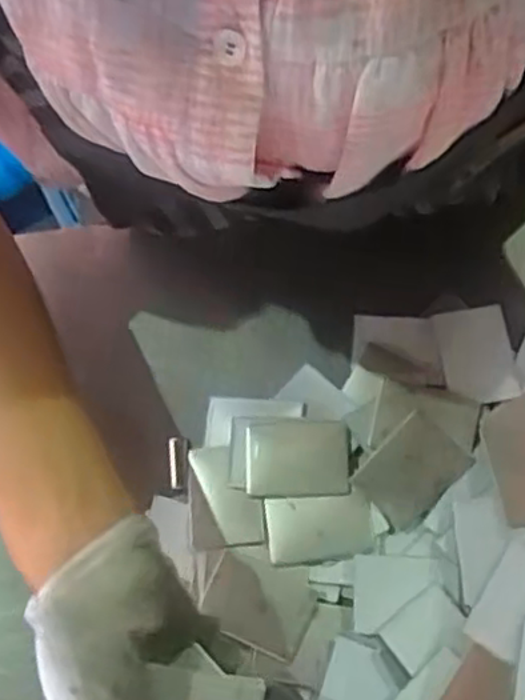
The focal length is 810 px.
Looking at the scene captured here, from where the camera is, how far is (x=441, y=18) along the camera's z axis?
228 millimetres

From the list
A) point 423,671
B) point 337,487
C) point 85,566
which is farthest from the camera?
point 337,487

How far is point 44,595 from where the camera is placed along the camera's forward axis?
28.6 centimetres

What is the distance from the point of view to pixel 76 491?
1.028ft

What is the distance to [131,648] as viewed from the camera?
0.292 meters

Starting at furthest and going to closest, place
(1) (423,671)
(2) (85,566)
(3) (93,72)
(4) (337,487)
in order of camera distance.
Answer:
1. (4) (337,487)
2. (1) (423,671)
3. (2) (85,566)
4. (3) (93,72)

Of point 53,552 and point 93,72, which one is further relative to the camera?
point 53,552

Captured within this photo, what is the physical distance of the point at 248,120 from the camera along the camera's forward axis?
0.813ft

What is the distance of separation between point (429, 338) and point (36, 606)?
0.712ft

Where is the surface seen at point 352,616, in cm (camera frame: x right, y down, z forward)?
(4.0, 12.0, 36.0)

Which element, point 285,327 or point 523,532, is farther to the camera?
point 285,327

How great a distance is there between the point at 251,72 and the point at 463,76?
2.49 inches

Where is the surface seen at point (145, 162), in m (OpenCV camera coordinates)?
(-0.039, -0.063, 0.278)

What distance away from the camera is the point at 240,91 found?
247mm

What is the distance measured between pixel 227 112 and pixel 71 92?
2.14 inches

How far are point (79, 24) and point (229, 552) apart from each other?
234 millimetres

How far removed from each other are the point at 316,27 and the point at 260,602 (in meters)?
0.247

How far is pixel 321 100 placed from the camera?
0.246m

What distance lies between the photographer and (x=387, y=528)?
1.221ft

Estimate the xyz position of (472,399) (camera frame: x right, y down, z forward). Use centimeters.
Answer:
(10.1, 2.4, 38.4)

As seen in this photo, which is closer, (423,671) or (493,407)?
(423,671)

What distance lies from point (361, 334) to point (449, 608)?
137 millimetres

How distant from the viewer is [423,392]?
0.387m
